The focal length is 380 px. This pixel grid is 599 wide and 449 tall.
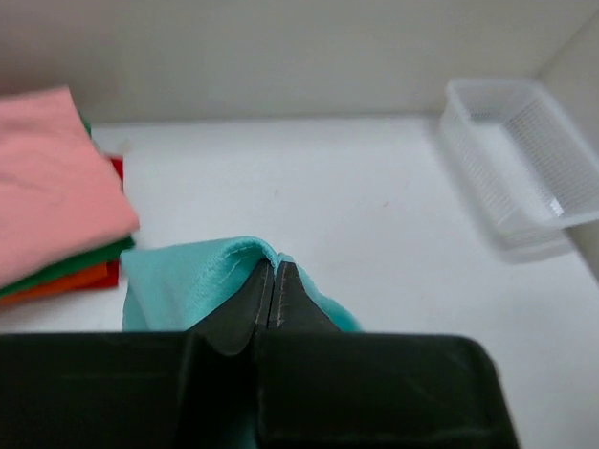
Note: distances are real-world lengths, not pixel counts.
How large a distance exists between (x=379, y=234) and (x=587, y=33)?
1.933 feet

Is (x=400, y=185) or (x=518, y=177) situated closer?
(x=400, y=185)

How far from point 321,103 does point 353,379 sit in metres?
0.754

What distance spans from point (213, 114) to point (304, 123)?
0.581ft

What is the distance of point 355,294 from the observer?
1.958 ft

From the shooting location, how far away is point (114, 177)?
1.580 ft

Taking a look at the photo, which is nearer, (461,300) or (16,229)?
(16,229)

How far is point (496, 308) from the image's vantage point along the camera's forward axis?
64.9 cm

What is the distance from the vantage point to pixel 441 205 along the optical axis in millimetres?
732

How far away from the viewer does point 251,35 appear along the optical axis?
1.870 ft

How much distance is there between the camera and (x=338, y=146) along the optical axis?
0.738 meters

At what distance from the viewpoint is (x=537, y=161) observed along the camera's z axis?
84.2cm

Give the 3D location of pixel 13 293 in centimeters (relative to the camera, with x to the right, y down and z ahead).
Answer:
(-33.4, 8.0, 42.6)

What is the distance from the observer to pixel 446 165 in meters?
0.788

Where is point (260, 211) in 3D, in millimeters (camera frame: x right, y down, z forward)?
(-65, -22, 627)

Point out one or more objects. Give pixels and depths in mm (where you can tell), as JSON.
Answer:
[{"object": "white mesh basket", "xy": [528, 157]}, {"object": "salmon-pink t-shirt", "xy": [45, 176], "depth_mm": 440}]

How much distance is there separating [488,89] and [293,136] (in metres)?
0.446

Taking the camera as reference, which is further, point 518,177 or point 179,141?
point 518,177
